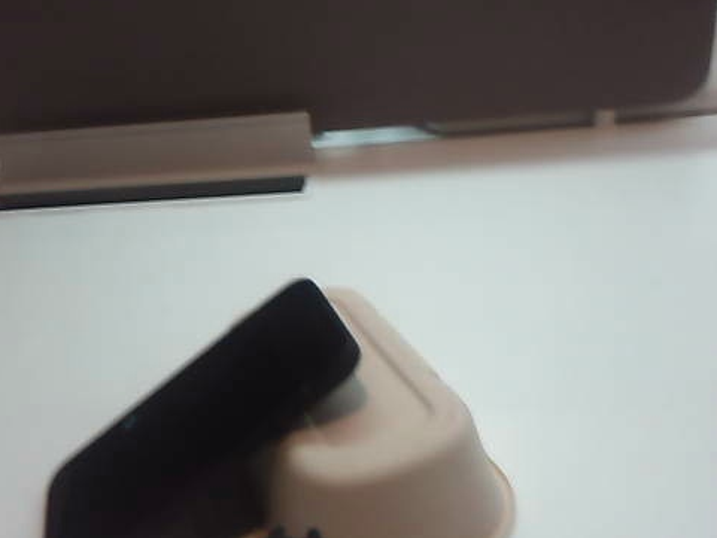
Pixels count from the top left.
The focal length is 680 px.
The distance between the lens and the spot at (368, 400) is 29.6 cm.
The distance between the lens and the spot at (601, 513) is 29.1 cm.
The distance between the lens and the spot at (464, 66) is 73.2 cm.
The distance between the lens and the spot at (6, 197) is 76.0 cm.
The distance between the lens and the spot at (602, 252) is 50.4 cm.
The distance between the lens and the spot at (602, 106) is 74.3 cm.
